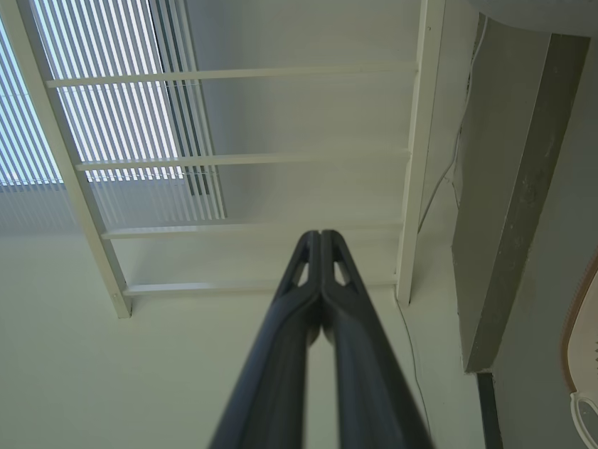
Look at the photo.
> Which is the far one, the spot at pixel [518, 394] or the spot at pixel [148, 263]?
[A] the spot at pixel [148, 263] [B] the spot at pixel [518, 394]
A
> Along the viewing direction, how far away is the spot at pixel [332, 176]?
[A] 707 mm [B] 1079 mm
B
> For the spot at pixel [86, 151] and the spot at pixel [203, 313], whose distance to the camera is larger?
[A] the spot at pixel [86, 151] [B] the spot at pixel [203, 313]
B
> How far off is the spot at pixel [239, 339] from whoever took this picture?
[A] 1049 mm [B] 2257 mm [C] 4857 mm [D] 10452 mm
A
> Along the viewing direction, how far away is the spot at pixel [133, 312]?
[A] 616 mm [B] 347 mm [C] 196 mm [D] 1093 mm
D
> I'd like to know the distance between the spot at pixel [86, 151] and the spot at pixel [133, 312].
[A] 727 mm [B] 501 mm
B
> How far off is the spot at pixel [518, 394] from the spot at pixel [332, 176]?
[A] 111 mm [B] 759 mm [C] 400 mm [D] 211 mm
B
